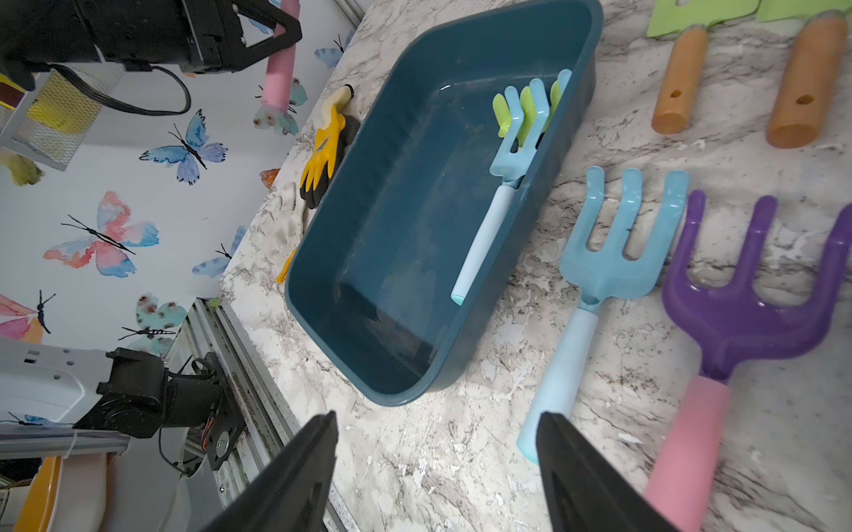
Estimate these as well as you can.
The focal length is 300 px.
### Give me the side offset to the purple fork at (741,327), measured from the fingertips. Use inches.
right by 7.0

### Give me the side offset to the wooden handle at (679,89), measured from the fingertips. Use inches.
right by 7.1

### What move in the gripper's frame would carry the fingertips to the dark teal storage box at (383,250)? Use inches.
left by 2.3; down by 2.6; forward by 11.0

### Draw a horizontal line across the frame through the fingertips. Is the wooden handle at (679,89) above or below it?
above

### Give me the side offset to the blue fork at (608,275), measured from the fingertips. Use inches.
right by 5.1

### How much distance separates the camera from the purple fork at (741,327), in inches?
6.7

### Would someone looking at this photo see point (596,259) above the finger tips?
yes

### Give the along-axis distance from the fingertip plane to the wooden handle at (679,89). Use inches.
7.3

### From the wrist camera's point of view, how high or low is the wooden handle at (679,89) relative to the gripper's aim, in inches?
up by 3.8

